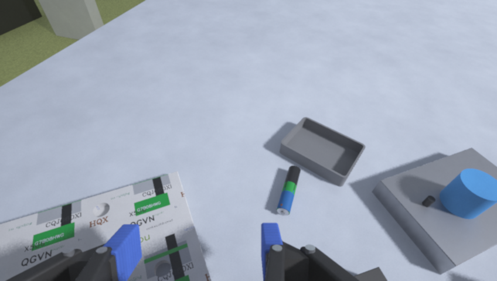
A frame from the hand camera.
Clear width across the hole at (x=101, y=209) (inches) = 0.4 inches
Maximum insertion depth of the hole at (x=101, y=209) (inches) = 0.2 inches
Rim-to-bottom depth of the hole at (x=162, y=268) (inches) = 0.2 inches
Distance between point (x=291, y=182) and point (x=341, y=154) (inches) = 2.7 inches
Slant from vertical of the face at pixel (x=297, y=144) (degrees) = 90°
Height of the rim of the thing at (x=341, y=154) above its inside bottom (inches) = 0.5 inches
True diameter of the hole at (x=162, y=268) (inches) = 0.4 inches
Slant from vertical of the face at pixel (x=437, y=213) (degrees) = 90°
